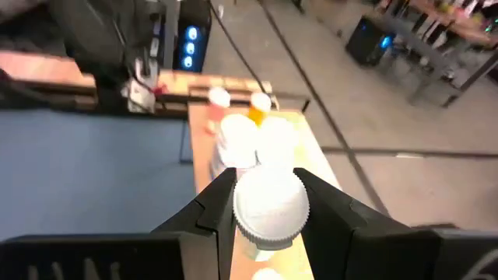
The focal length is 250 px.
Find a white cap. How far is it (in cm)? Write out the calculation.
Location: (270, 197)
Endpoints: (271, 168), (271, 250)
Apparent size = 250 − 168 = 82 px
Physical size ≈ 2.7 cm
Depth = focal length × physical size ÷ apparent size = 250 × 2.7 ÷ 82 = 8.2 cm
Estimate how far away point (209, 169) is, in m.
0.311
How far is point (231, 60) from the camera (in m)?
2.485
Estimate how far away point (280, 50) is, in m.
2.931
